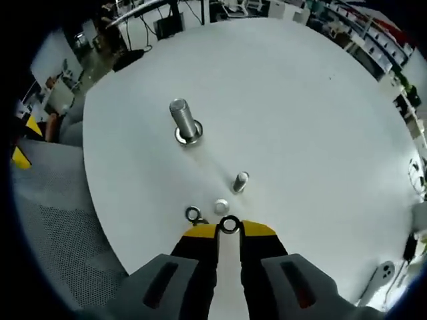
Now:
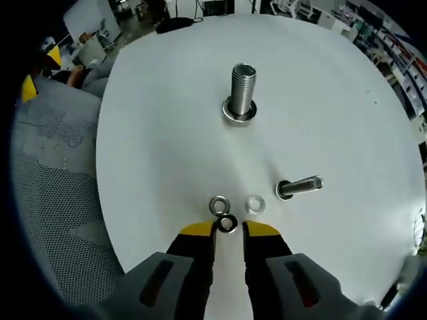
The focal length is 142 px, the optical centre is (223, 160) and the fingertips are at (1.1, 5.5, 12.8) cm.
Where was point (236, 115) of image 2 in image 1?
[188, 138]
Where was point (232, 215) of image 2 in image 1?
[204, 219]
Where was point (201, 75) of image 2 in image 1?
[158, 108]
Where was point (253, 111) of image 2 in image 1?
[199, 131]
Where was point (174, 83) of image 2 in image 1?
[137, 120]
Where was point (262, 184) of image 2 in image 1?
[221, 187]
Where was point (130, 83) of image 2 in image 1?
[102, 129]
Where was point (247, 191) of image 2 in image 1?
[211, 196]
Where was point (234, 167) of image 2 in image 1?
[196, 180]
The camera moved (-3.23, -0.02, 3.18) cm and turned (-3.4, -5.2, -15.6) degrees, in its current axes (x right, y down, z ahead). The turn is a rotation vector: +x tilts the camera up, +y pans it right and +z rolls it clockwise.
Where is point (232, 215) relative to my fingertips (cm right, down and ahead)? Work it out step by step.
Same point in image 1: (204, 219)
Lens distortion: too large to triangulate
Depth by eye ≈ 12.6 cm
Right of the camera ≈ 0.9 cm
Down from the camera ≈ 5.2 cm
From the fingertips = (right, down, depth) − fingertips = (0.9, 5.2, 12.6) − (1.1, 5.5, 12.8) = (-0.2, -0.3, -0.2) cm
Would the fingertips close on that exact spot? yes
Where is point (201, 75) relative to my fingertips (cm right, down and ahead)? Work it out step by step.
Same point in image 1: (158, 108)
Lens distortion: too large to triangulate
Depth by eye ≈ 17.8 cm
Right of the camera ≈ -3.2 cm
Down from the camera ≈ -12.4 cm
From the fingertips = (right, down, depth) − fingertips = (-3.2, -12.4, 17.8) − (1.1, 5.5, 12.8) = (-4.3, -17.9, 5.0) cm
Would the fingertips close on that exact spot? no
